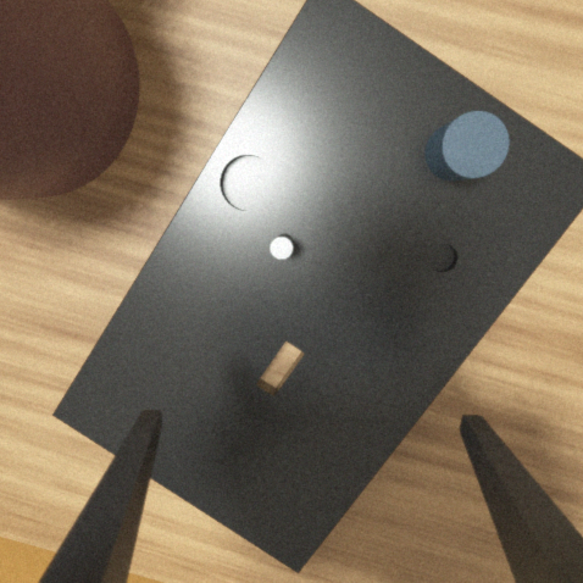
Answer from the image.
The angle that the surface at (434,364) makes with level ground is 0 deg.
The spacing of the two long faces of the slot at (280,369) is 0.3 in.
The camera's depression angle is 80 deg.
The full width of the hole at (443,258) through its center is 0.4 in.
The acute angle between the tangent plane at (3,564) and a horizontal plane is 90 deg.
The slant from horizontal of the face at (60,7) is 88 deg.
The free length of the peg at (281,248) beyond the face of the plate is 0.8 in.
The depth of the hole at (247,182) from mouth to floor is 0.3 in.
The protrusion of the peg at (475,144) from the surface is 0.8 in.
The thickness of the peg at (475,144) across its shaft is 0.7 in.
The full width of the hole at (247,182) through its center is 0.7 in.
